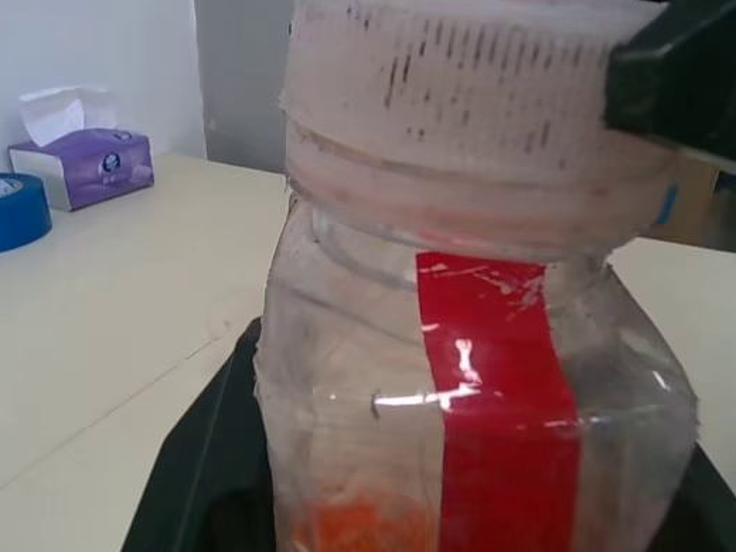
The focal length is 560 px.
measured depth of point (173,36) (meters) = 0.758
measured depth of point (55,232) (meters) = 0.530
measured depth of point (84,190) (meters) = 0.586
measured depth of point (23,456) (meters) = 0.272
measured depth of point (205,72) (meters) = 0.810
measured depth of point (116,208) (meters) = 0.595
